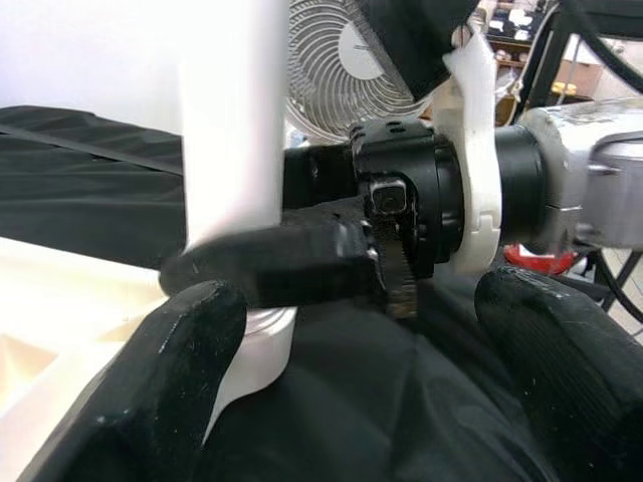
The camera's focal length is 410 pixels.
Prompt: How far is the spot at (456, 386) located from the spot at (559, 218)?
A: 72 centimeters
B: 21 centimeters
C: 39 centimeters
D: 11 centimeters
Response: D: 11 centimeters

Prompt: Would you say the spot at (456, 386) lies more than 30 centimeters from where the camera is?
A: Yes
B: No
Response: B: No

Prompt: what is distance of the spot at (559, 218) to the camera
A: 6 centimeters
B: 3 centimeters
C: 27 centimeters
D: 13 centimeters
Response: D: 13 centimeters

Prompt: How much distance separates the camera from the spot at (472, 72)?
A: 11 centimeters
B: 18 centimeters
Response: A: 11 centimeters

